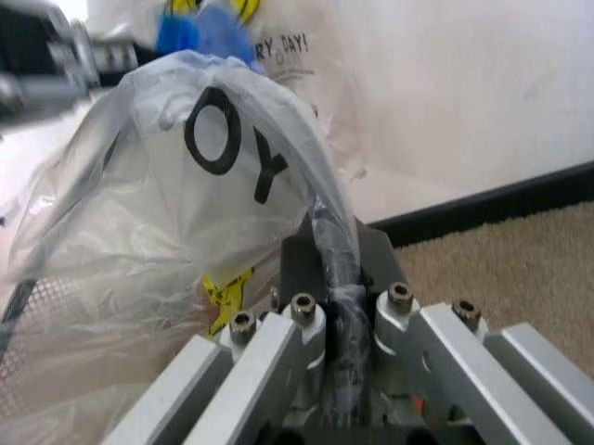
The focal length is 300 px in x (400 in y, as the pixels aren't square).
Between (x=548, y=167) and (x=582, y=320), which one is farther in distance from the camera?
(x=548, y=167)

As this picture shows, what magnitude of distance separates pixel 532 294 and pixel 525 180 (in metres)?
0.12

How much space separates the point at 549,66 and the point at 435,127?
0.425 feet

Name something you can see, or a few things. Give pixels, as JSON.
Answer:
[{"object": "bag", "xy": [333, 243]}]

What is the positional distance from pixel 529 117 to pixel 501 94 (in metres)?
0.05

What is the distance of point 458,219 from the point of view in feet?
1.54

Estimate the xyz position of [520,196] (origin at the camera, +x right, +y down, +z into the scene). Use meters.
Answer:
(0.334, -0.033, 0.436)

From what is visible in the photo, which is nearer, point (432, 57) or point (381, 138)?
point (432, 57)

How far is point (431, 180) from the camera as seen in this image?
17.59 inches

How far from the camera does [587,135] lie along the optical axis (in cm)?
38.7

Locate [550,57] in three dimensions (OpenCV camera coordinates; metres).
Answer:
(0.300, -0.147, 0.344)

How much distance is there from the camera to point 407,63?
36.6 centimetres

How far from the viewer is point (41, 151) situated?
0.51 metres

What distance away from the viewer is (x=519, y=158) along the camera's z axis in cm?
41.2

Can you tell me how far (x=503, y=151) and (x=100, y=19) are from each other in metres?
0.50

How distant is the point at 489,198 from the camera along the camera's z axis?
44.6cm

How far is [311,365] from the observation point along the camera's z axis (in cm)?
9.0

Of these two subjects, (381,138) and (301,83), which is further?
(381,138)
